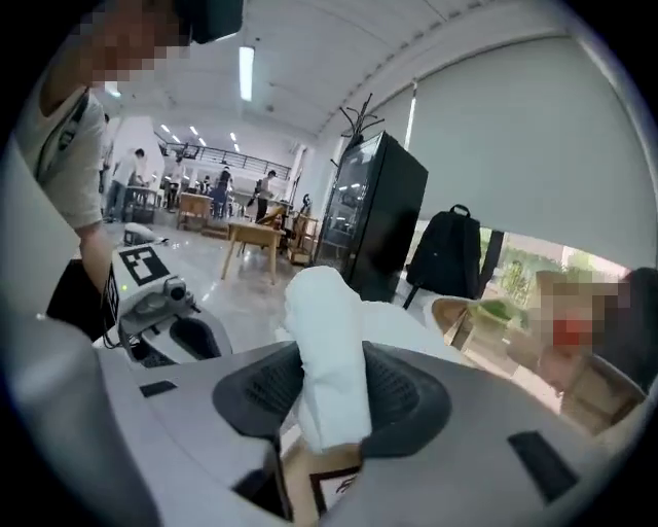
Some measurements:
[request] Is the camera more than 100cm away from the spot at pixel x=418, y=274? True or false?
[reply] false
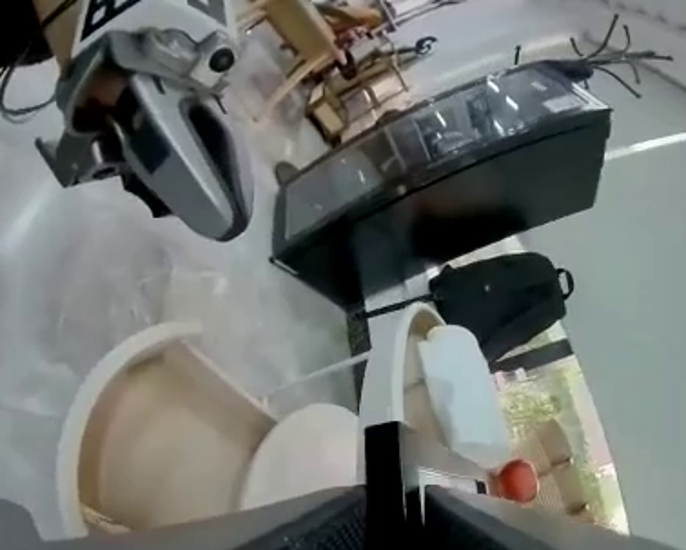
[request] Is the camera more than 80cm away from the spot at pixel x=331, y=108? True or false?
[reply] true
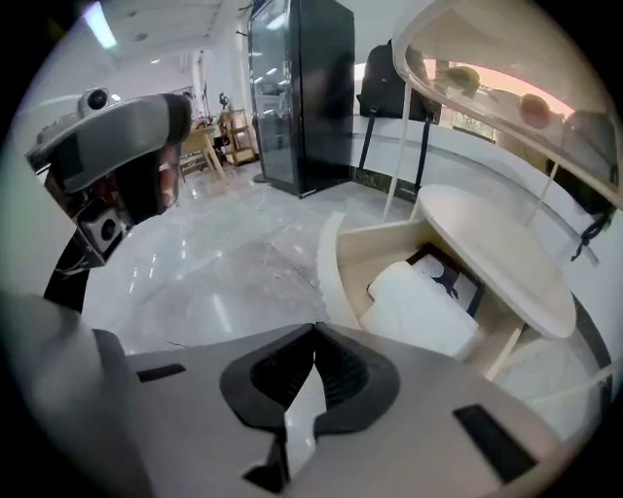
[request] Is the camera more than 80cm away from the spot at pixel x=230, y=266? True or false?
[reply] false
